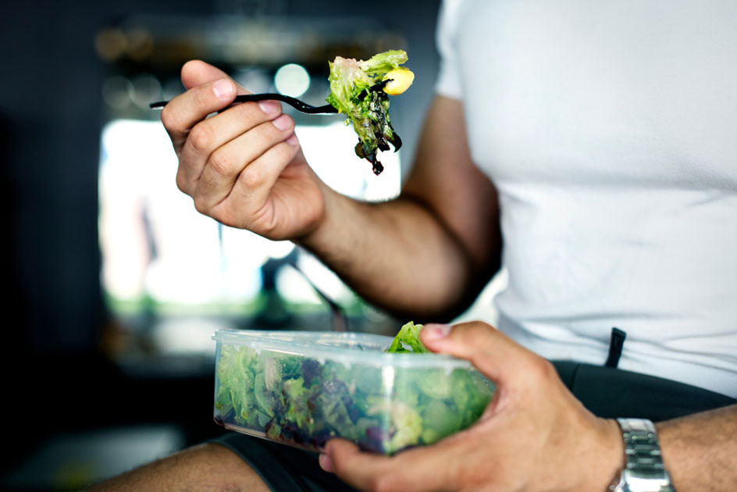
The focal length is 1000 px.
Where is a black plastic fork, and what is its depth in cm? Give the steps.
Position in the image: (273, 97)
Edge pixels: (151, 103), (337, 111)
Span in the image = √((337 − 151)² + (111 − 103)²) = 186 px
Real span ≈ 13.8 cm
Distance = focal length × real span ÷ span in the image = 1000 × 13.8 ÷ 186 = 74.2 cm
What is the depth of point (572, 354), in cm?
83.8
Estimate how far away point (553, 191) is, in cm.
86.9
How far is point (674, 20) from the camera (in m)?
0.776
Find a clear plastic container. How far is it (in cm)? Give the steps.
Position in the image: (341, 389)
Edge pixels: (217, 379), (486, 403)
Span in the image = √((486 − 217)² + (403 − 379)²) = 270 px
Real span ≈ 17.4 cm
Distance = focal length × real span ÷ span in the image = 1000 × 17.4 ÷ 270 = 64.4 cm
